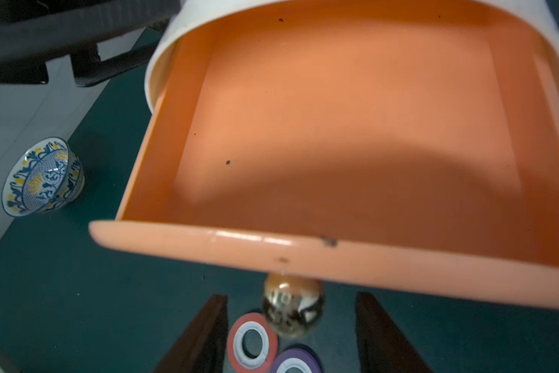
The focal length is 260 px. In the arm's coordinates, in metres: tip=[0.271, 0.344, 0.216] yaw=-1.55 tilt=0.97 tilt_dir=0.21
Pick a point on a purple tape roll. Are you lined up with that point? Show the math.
Purple tape roll: at (295, 357)
Spot straight below the gripper: (294, 316)
Error right in the image ≈ -0.043 m
Error up in the image ≈ -0.037 m
Image right, in the arm's axes = (cos(yaw), sin(yaw)) = (cos(-1.55), sin(-1.55)) = (0.021, -1.000)
Image up, in the arm's axes = (-sin(yaw), cos(yaw)) = (1.000, 0.021)
Move = error right * image right + error up * image up = -0.043 * (0.021, -1.000) + (-0.037) * (1.000, 0.021) = (-0.038, 0.042) m
Goal = tip + move = (0.271, 0.344) + (-0.038, 0.042) = (0.233, 0.386) m
Length of the move = sqrt((-0.038)^2 + 0.042^2) = 0.057 m
Lined up (within 0.02 m)? 0.057 >= 0.02, so no
